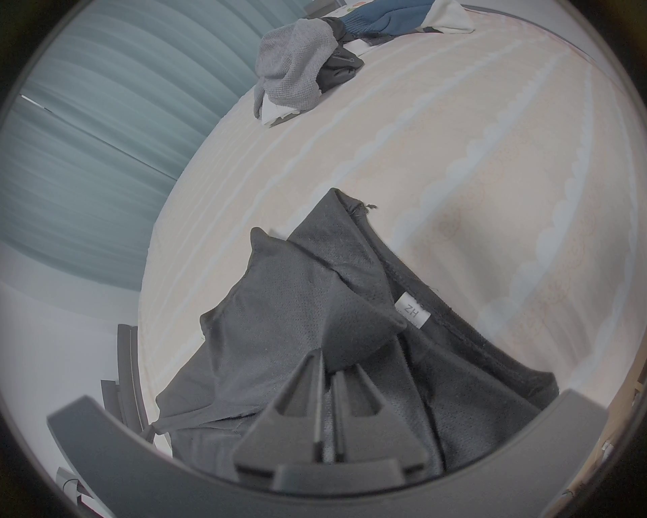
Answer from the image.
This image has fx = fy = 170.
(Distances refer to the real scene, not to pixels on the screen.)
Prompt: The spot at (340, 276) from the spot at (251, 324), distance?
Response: 9.1 cm

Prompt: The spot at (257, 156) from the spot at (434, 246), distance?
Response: 28.2 cm

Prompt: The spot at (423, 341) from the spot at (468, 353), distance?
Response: 2.6 cm

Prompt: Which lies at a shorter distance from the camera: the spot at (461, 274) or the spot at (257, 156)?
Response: the spot at (461, 274)

